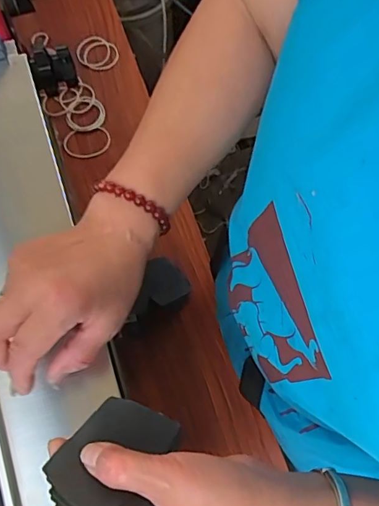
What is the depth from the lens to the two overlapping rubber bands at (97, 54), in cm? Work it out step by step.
Edge pixels: (75, 54), (119, 55)
Real size across the view ≈ 6.2 cm
Size in the image = √((119 − 75)² + (55 − 54)²) = 44 px
Focal length ≈ 490 px
Depth = focal length × real size / size in the image = 490 × 6.2 / 44 = 69.0 cm
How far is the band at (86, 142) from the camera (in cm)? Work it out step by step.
Edge pixels: (61, 146), (111, 143)
Real size across the view ≈ 6.5 cm
Size in the image = √((111 − 61)² + (146 − 143)²) = 50 px
Depth = focal length × real size / size in the image = 490 × 6.5 / 50 = 63.7 cm
